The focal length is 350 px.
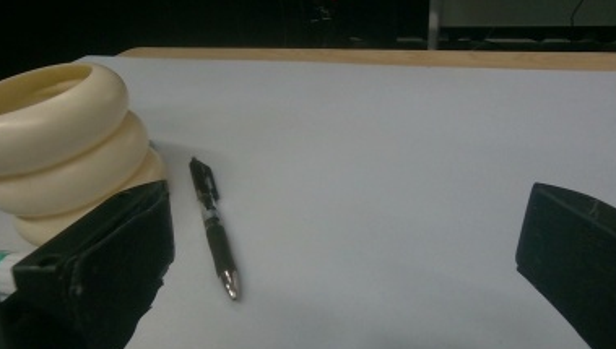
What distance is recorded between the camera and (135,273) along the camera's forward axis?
0.072 metres

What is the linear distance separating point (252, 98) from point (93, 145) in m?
0.201

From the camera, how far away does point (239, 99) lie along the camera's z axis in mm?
385

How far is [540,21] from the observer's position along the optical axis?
4.661 ft

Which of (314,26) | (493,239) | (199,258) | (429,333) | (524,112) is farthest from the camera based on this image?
(314,26)

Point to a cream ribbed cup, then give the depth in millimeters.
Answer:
(52, 143), 189 millimeters

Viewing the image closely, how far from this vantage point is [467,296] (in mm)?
171

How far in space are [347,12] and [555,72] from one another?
1.775m

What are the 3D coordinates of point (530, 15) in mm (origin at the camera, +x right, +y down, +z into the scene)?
(903, -646, 1420)

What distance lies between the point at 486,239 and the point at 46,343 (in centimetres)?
19.8

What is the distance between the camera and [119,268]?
67mm

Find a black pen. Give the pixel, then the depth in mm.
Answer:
[216,231], 220 mm

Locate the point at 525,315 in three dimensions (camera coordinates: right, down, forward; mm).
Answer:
(99, 64, 159)

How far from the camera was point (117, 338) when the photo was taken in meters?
0.067

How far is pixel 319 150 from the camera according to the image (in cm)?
28.7

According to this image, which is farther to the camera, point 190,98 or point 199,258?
point 190,98

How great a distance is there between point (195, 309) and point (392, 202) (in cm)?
13.3

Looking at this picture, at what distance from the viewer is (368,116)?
317 mm

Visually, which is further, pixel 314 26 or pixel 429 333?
pixel 314 26
